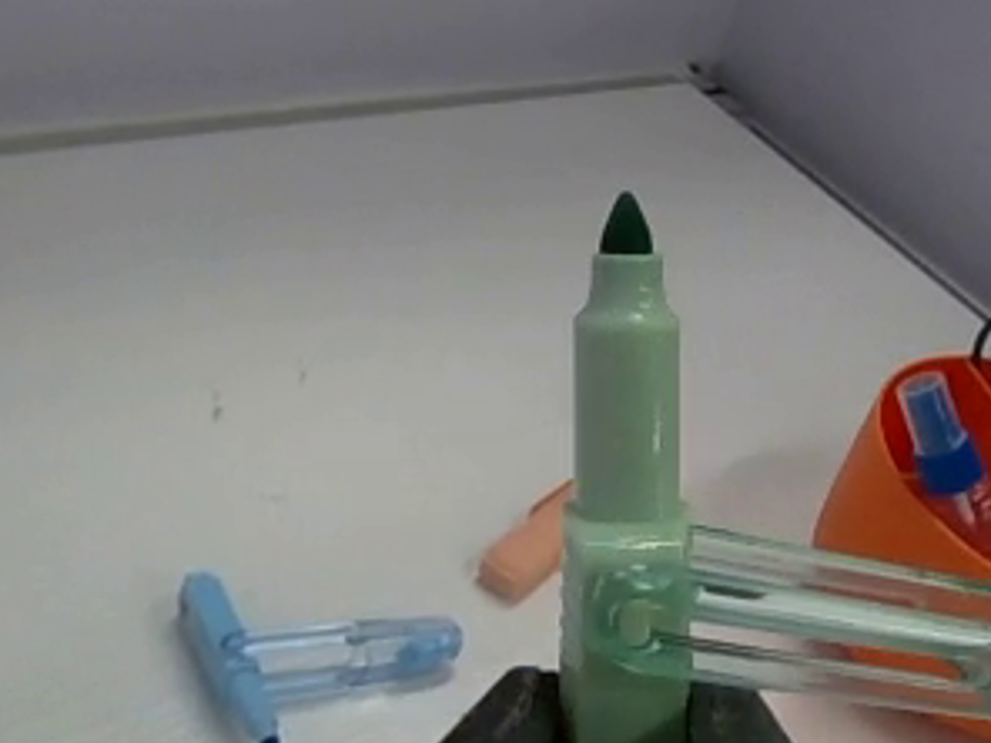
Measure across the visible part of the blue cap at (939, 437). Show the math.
Physical size ~ 4.1 cm
Edge pixels: (919, 377), (956, 488)
Apparent size = sqrt((956 - 919)**2 + (488 - 377)**2) = 117 px
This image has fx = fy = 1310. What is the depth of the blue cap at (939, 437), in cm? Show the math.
Depth = focal length * physical size / apparent size = 1310 * 4.1 / 117 = 45.9 cm
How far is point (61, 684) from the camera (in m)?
0.411
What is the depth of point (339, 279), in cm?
60.8
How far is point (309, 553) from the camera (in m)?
0.484
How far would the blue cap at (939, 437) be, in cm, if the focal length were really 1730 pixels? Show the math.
Depth = focal length * physical size / apparent size = 1730 * 4.1 / 117 = 60.6 cm
